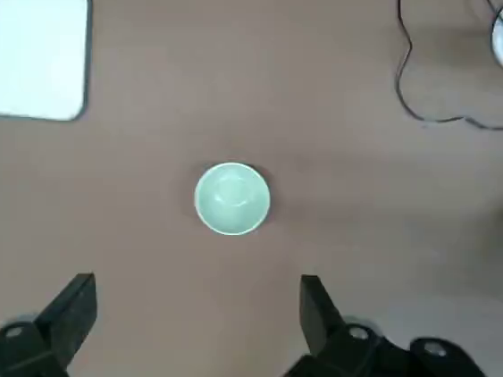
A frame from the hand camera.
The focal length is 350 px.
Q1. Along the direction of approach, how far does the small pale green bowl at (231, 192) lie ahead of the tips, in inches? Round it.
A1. 17 in

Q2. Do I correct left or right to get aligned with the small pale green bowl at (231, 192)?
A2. right

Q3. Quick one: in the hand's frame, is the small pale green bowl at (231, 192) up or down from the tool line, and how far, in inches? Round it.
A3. 2 in down

